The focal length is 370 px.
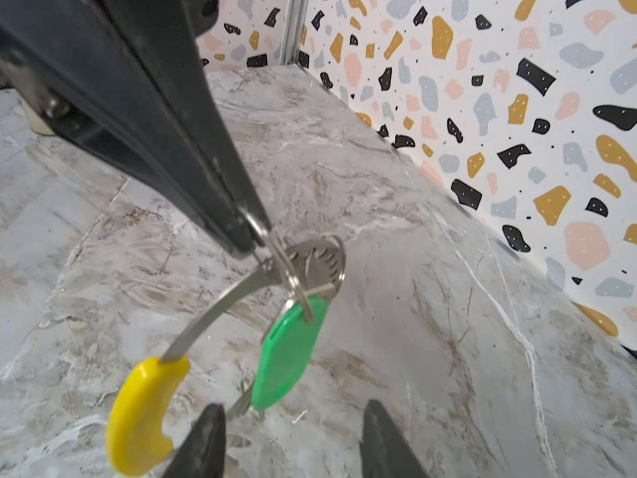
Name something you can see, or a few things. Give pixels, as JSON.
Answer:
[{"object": "keyring", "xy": [215, 309]}]

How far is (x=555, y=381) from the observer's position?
0.438 metres

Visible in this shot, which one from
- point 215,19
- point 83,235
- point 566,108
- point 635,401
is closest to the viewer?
point 215,19

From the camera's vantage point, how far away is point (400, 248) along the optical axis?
1.691ft

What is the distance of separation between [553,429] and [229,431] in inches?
12.67

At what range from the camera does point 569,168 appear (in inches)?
20.18

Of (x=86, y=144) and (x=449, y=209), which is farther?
(x=449, y=209)

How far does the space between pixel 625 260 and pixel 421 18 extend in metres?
0.445

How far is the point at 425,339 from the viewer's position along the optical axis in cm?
42.8

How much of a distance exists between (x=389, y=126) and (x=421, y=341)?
0.436m

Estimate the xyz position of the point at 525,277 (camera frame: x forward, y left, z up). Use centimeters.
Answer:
(54.0, -28.7, -4.9)

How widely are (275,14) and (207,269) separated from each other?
2.110 feet

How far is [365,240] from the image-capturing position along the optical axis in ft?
1.669

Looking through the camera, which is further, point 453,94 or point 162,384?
point 453,94

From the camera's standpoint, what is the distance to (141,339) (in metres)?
0.345

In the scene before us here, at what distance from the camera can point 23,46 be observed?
0.199 ft

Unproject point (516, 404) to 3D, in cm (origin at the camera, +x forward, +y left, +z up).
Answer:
(40.5, -20.2, -15.8)

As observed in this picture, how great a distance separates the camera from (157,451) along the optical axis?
0.121 m
